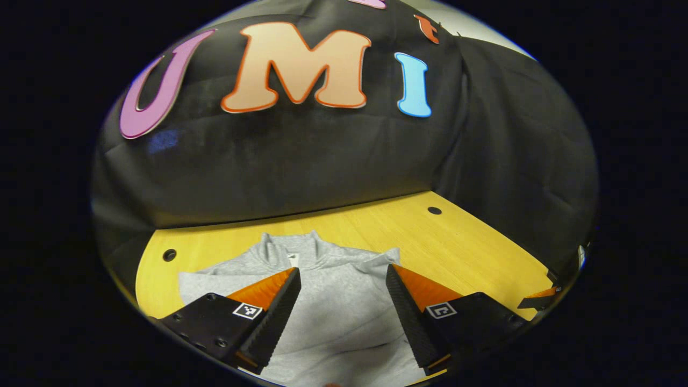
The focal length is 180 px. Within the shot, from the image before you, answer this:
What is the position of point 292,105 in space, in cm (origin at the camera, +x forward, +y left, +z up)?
(32.3, 11.4, 23.2)

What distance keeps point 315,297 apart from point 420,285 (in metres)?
0.222

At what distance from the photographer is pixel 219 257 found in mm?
310

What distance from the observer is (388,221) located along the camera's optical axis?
506 mm

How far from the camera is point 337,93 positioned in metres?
0.356

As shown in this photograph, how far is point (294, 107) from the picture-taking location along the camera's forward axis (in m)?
0.328

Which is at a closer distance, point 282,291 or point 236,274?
point 282,291

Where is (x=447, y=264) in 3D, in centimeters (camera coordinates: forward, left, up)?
(33.3, -25.3, -18.9)

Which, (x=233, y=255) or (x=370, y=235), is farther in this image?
(x=370, y=235)

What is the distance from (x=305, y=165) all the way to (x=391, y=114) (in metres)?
0.307

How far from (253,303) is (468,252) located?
509mm

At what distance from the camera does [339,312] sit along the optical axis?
22.2 centimetres

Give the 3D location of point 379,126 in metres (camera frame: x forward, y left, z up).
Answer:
(0.454, -0.103, 0.229)

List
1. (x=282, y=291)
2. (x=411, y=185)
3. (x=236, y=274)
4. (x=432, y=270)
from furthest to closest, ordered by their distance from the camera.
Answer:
(x=411, y=185) > (x=432, y=270) > (x=236, y=274) > (x=282, y=291)

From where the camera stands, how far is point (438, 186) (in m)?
0.716

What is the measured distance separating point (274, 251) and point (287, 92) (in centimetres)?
40.0

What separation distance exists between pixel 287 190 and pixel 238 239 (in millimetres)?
201

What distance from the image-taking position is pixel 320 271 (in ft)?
1.002

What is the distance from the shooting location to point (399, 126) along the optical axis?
47.8 centimetres

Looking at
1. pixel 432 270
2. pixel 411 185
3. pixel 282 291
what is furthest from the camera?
pixel 411 185

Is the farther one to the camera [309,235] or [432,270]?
[309,235]

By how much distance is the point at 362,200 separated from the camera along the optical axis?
565 mm

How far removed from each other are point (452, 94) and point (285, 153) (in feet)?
2.183
